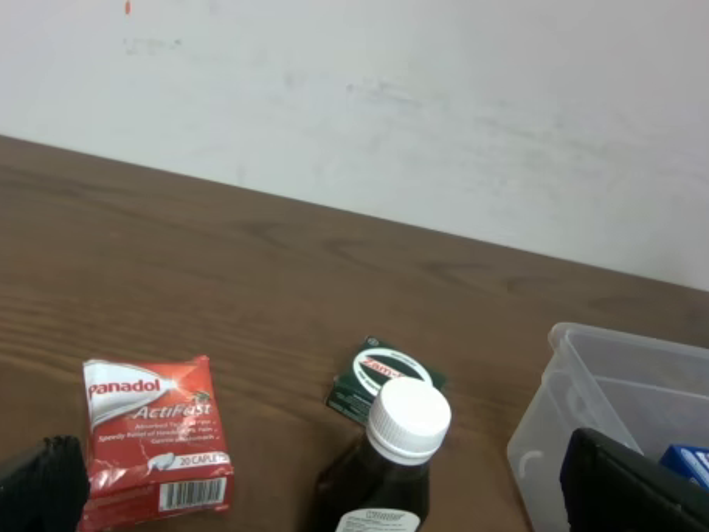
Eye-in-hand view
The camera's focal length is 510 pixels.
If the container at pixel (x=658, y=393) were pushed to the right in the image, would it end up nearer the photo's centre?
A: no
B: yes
A
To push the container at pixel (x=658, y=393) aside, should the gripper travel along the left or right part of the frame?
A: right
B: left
A
